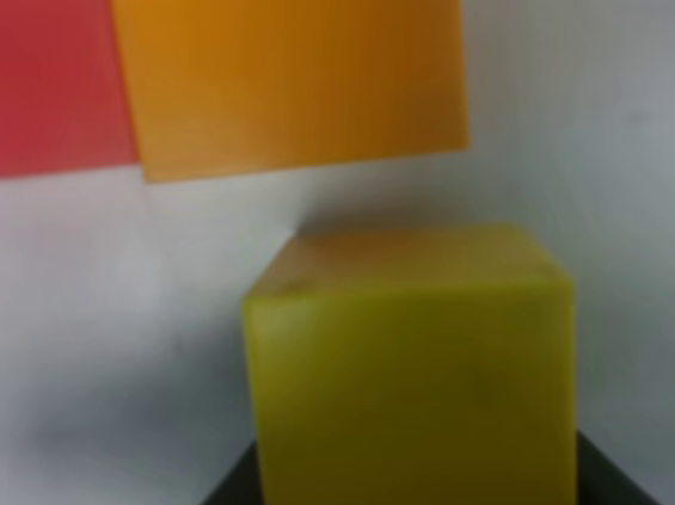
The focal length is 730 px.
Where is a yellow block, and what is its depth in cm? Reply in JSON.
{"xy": [412, 395], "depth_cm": 8.9}
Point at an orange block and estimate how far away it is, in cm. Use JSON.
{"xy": [293, 78], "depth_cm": 8.9}
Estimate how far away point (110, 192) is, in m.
0.131
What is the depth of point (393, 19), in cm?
8.7
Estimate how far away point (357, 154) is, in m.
0.091
